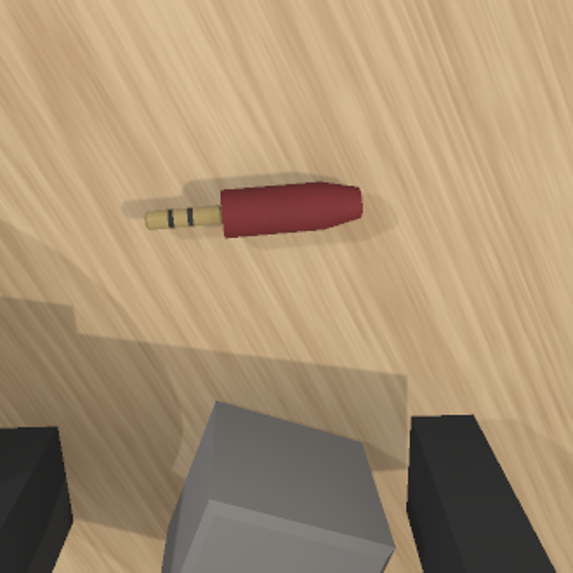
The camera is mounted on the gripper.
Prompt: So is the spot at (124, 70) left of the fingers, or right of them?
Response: left

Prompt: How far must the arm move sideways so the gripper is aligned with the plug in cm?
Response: 0.7 centimetres right

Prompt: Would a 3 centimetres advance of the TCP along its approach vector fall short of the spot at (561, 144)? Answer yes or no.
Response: no

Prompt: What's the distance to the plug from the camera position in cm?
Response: 10.8 centimetres

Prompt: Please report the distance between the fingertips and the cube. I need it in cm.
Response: 2.5 centimetres

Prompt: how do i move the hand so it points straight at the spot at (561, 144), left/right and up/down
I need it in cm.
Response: 6.3 centimetres right, then 6.2 centimetres up

